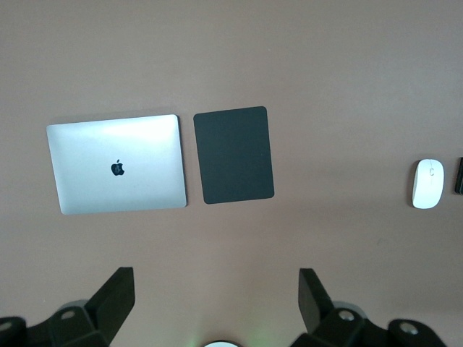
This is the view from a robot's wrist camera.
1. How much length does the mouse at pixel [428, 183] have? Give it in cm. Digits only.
11.3
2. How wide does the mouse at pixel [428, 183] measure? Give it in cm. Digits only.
6.4
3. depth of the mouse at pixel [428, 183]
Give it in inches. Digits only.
24.1
